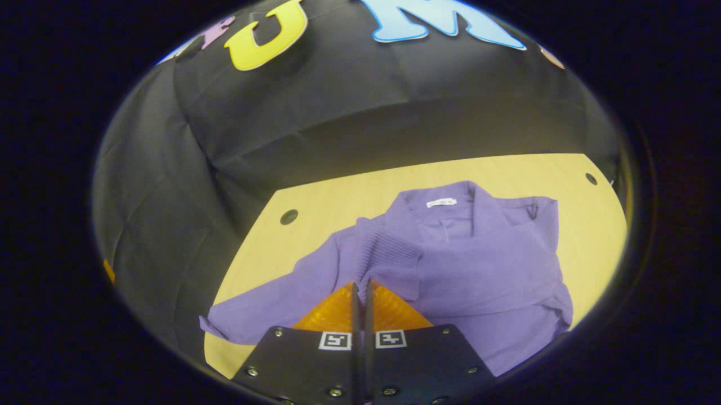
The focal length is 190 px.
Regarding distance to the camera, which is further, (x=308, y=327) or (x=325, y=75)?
(x=325, y=75)

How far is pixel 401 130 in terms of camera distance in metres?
0.409

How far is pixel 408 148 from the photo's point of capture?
1.474 feet

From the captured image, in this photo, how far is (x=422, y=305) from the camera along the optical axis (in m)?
0.140

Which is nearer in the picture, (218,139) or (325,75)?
(325,75)

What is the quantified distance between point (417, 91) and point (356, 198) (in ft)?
1.032

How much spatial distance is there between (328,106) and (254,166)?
42.0cm

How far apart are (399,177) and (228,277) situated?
47.8cm

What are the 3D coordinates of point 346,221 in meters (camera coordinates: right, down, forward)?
(-0.028, 0.030, 0.329)

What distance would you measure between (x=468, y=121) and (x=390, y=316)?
485 mm

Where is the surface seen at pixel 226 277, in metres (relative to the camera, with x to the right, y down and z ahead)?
(-0.320, 0.190, 0.308)

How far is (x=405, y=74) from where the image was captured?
0.933 ft

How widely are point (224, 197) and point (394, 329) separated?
94.9 centimetres

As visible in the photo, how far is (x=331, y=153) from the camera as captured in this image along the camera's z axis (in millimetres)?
502

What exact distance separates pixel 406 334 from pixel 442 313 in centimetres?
9.3

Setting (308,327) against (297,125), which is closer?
(308,327)

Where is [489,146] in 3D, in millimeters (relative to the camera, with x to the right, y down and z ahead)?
(359, -193, 387)

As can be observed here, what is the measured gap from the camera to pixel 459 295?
0.451 ft

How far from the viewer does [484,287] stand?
135 mm

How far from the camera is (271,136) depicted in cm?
48.5

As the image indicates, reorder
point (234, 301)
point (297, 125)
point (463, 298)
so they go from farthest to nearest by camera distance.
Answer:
1. point (297, 125)
2. point (234, 301)
3. point (463, 298)

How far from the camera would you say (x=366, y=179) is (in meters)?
0.414

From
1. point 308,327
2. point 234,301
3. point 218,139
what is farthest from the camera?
point 218,139
